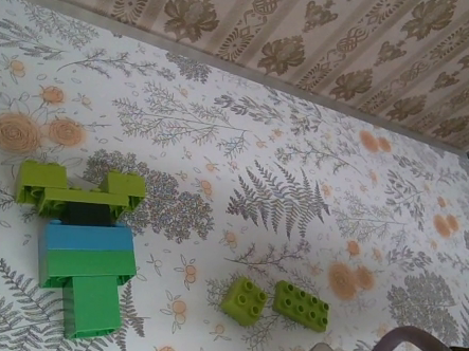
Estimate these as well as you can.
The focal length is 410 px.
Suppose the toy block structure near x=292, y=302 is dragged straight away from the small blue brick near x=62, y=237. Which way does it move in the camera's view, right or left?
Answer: right
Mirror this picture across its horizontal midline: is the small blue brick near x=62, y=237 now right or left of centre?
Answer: left
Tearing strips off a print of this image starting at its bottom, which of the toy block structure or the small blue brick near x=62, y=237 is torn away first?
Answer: the toy block structure
